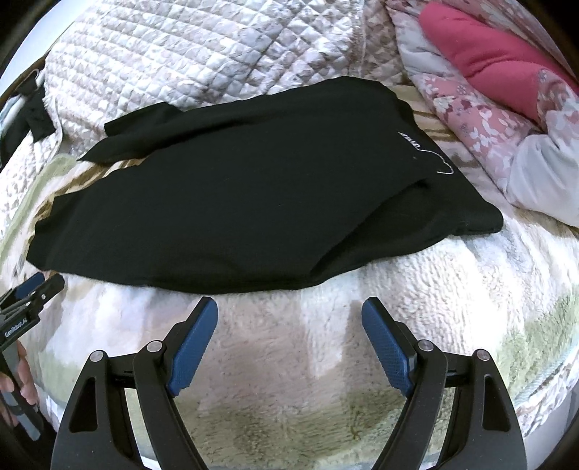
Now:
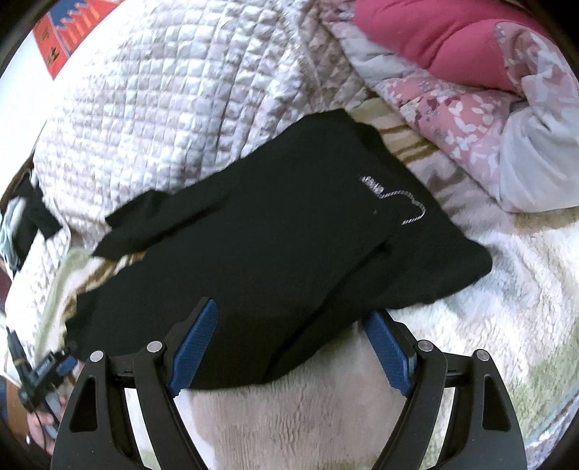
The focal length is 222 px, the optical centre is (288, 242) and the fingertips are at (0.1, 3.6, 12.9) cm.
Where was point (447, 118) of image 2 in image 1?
[476, 118]
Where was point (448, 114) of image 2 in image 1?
[477, 116]
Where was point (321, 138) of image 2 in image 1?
[363, 95]
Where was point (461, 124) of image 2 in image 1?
[487, 126]
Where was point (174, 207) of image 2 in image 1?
[189, 120]
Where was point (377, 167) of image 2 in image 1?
[411, 132]
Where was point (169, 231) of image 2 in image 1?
[183, 136]
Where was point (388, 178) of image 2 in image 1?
[421, 141]
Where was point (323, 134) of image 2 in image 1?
[362, 94]
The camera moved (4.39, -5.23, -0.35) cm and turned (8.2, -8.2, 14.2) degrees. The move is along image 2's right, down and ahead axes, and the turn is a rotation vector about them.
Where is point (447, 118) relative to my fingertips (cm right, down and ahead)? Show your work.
In image 1: (476, 118)
Lens distortion: too large to triangulate
Estimated depth ~ 15.6 cm
Right of the camera ~ 16.3 cm
Down from the camera ~ -12.7 cm
From the fingertips = (right, down, depth) - fingertips = (16.3, -12.7, 15.6) - (0.1, 3.6, 12.9) = (16.2, -16.3, 2.7) cm
Would closing now pinch that exact spot? no
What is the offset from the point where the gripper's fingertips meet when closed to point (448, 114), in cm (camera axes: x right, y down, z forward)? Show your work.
In image 1: (477, 116)
Lens distortion: too large to triangulate
Estimated depth ~ 15.5 cm
Right of the camera ~ 16.4 cm
Down from the camera ~ -13.1 cm
From the fingertips = (right, down, depth) - fingertips = (16.4, -13.1, 15.5) - (0.1, 3.6, 12.9) = (16.3, -16.7, 2.6) cm
Would closing now pinch that exact spot? no
